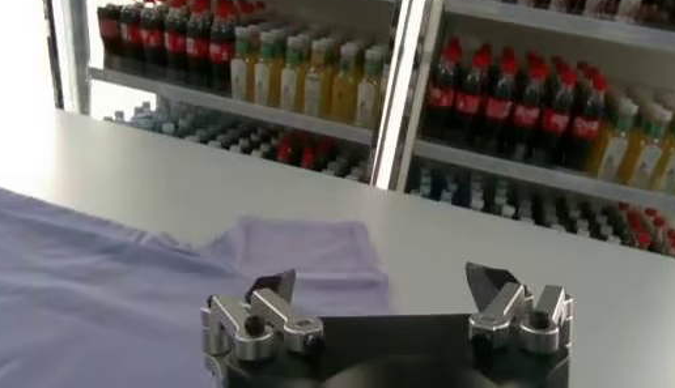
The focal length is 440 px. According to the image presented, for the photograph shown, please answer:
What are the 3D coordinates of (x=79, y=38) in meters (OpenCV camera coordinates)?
(-1.170, -0.709, 2.043)

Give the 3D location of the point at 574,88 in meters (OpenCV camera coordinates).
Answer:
(0.558, -0.249, 0.969)

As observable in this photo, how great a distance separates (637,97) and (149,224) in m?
1.132

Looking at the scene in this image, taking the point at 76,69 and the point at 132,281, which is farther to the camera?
the point at 76,69

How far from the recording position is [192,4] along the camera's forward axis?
1.231 meters

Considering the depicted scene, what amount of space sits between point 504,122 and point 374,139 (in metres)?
0.326

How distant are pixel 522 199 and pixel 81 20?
6.586 ft

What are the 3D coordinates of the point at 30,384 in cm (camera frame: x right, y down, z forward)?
(-19.3, 12.1, 29.2)

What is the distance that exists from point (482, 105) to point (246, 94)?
24.90 inches

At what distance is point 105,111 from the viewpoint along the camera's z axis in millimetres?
2160

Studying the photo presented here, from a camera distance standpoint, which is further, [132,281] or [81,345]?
[132,281]

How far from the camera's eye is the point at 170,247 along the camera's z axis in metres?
0.434

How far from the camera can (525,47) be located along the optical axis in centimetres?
122.7

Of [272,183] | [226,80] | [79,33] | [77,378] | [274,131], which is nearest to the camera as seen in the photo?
[77,378]

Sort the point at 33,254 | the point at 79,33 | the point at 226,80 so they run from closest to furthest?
the point at 33,254 < the point at 226,80 < the point at 79,33

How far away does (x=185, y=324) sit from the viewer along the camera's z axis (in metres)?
0.352

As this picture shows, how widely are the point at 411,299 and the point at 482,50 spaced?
897mm

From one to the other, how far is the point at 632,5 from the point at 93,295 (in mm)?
1108

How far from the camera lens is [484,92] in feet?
3.404

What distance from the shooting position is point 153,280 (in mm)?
395

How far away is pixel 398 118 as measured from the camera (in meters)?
0.991

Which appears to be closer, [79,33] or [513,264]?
[513,264]

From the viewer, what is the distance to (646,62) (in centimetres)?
115.8
